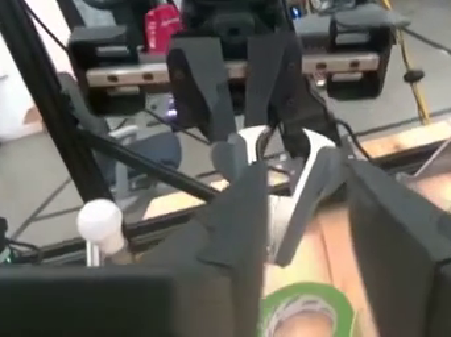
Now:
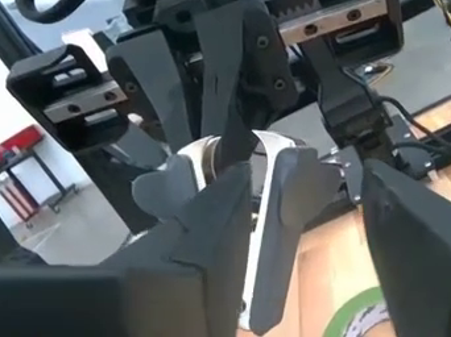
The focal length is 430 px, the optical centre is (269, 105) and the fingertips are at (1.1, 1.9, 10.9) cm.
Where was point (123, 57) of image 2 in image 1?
[183, 50]
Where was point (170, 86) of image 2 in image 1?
[218, 82]
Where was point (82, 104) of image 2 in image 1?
[121, 77]
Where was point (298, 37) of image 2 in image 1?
[310, 69]
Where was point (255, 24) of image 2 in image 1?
[291, 53]
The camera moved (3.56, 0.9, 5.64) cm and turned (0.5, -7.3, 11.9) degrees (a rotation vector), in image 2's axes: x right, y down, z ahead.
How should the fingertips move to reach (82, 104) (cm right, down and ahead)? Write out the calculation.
Same point in image 1: (121, 77)
Lens distortion: small
Without the rotation = (121, 77) rotated by (-0.5, 7.3, -11.9) degrees = (178, 106)
Parallax in x = 178 - 82 = 96 px
Pixels from centre = 178 - 269 = -91 px
Depth = (focal length * move right - pixels from centre * move ahead) / parallax = (430 * 3.56 - (-91) * 5.64) / 96 = (1530.8 - (-513.24)) / 96 = 2044.04 / 96 = 21.3 cm
Right of the camera = (x - centre x) * depth / focal length = (82 - 269) * 21.3 / 430 = -9.3 cm
Down from the camera = (y - centre y) * depth / focal length = (104 - 105) * 21.3 / 430 = 0.0 cm
From the fingertips = (right, down, depth) - fingertips = (-9.3, 0.0, 21.3) - (1.1, 1.9, 10.9) = (-10.4, -1.9, 10.4) cm
If I closed now, would that point be between the fingertips? no
